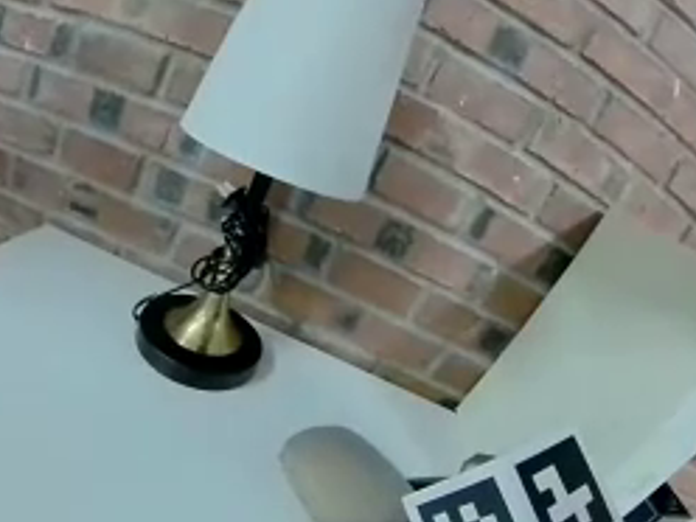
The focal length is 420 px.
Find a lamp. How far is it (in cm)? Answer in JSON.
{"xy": [301, 82], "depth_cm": 25.6}
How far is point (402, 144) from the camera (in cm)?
42.3
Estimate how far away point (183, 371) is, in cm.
37.9
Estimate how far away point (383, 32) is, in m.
0.26
